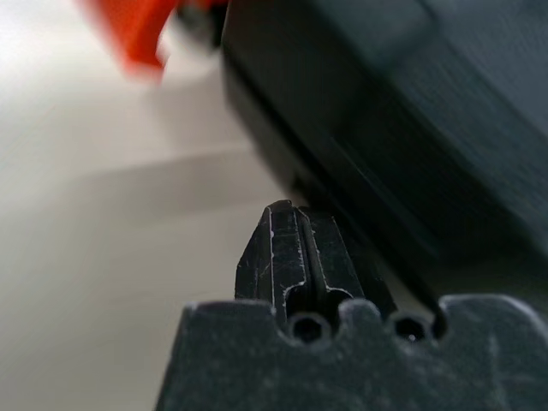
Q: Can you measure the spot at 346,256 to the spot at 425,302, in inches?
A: Best guess: 1.0 in.
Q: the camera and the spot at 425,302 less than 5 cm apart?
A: No.
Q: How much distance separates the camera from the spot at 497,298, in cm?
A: I'd say 5.5 cm.
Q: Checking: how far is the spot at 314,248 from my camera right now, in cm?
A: Approximately 6.8 cm.
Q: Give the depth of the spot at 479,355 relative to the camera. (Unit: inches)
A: Its depth is about 1.8 in.
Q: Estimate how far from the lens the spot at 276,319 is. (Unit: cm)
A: About 5.6 cm from the camera.
